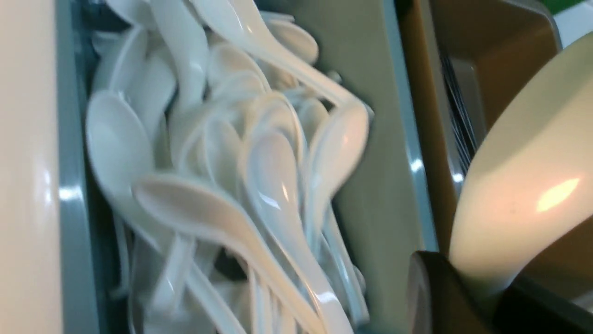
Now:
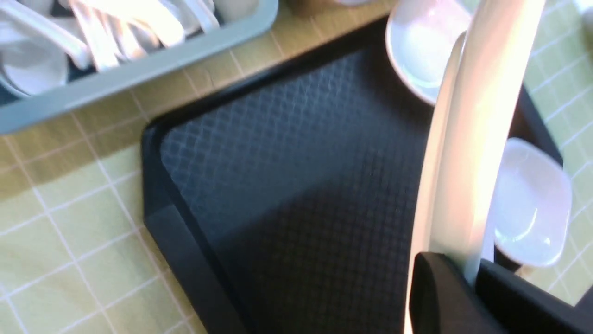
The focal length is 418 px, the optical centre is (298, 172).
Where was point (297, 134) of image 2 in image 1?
out of view
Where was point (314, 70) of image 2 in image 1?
out of view
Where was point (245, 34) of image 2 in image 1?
out of view
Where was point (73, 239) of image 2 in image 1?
out of view
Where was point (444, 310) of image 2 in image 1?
on the gripper
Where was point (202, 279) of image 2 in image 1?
out of view
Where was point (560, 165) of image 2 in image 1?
out of view
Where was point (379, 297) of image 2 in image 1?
out of view
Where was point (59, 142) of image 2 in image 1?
out of view
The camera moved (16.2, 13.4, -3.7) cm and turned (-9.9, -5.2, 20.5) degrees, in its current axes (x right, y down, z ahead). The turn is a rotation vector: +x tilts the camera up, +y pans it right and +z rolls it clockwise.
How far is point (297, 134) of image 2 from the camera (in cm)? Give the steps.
In image 1: out of view, so can't triangulate
Depth ≈ 38.9 cm
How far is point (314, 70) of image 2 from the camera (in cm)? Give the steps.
In image 1: out of view, so can't triangulate
Depth ≈ 40.9 cm
